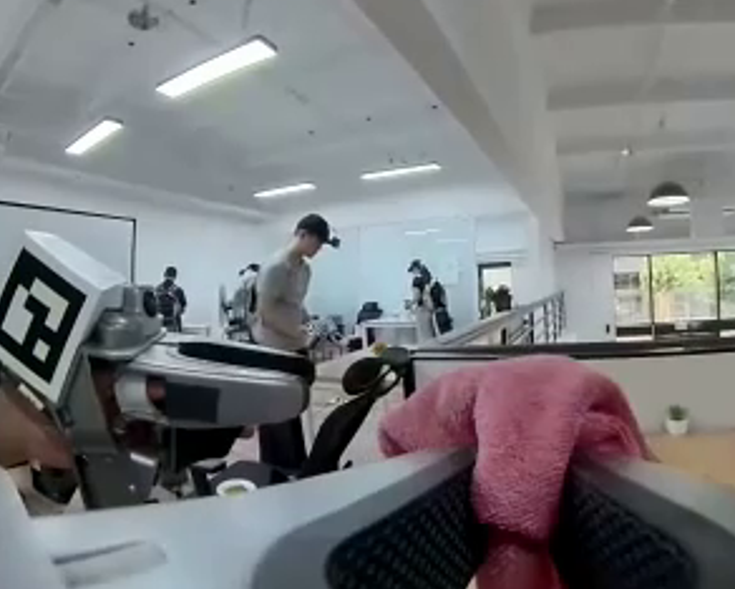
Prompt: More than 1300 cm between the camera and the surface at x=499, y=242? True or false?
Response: false

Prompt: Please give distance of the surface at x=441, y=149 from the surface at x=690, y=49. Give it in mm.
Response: 3758 mm

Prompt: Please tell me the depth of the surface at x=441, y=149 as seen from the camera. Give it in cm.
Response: 557 cm

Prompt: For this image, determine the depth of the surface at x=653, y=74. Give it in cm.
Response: 293 cm

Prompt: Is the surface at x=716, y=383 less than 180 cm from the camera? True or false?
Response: true

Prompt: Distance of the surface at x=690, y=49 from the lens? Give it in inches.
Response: 94 in

